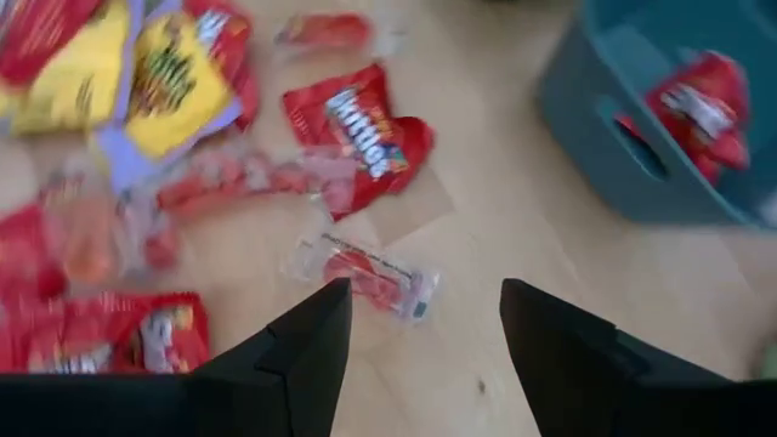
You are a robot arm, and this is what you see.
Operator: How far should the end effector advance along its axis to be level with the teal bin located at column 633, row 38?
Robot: around 7.5 inches
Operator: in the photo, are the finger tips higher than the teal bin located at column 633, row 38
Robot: no
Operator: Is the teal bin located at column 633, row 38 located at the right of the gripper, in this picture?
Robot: yes
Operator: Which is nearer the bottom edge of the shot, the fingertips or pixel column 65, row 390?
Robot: pixel column 65, row 390
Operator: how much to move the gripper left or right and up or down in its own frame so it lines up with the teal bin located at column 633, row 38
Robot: right 6.0 inches and up 3.1 inches
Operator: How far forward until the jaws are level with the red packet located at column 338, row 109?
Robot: around 5.3 inches
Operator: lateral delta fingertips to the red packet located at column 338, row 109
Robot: left 1.6 inches
